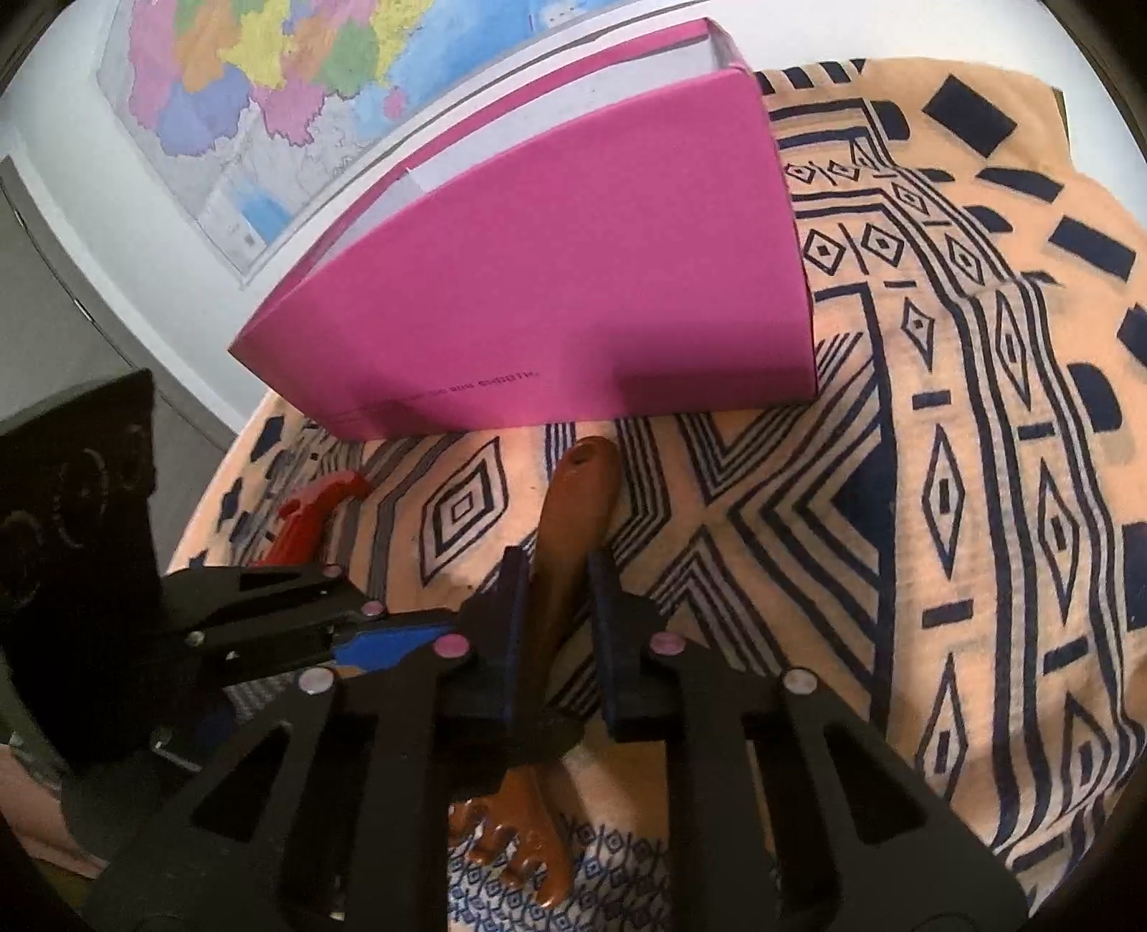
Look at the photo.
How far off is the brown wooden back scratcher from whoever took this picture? Around 5.4 inches.
